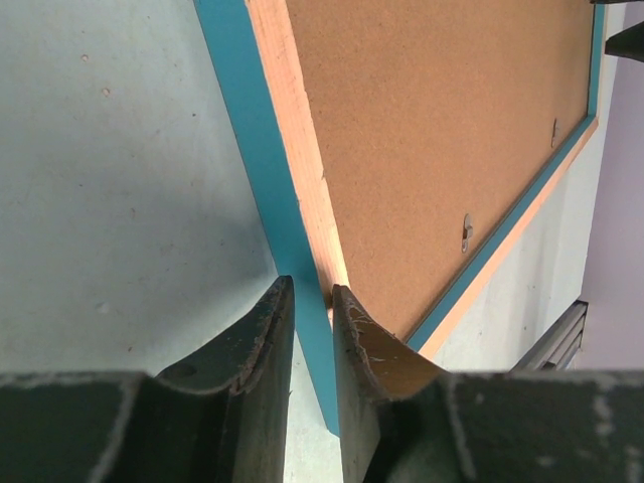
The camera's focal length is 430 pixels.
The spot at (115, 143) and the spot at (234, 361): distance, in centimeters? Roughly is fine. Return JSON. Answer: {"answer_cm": 7}
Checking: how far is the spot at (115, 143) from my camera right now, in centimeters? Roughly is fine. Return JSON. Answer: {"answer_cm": 11}
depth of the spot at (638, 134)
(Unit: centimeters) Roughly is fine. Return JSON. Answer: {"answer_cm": 61}
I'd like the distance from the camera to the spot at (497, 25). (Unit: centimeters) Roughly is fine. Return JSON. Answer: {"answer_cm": 26}
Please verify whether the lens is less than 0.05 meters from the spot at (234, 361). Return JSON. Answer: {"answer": false}
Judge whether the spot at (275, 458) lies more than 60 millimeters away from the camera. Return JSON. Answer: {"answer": true}
